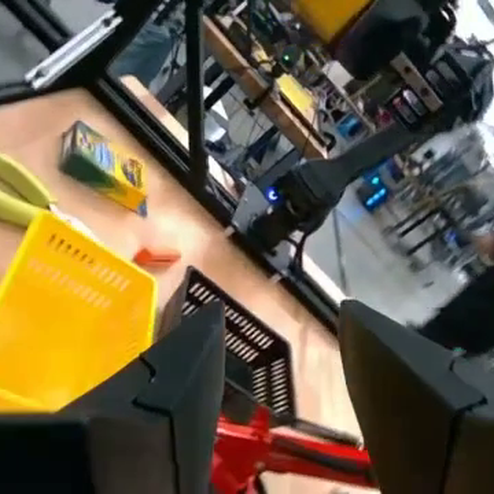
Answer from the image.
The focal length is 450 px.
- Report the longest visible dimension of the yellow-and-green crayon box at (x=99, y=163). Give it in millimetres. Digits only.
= 106
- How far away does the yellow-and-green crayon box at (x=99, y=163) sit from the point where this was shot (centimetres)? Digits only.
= 48.9
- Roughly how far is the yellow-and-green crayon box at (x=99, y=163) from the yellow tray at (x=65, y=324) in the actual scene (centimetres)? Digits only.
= 20.3
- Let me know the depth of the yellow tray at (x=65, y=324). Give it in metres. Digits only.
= 0.355
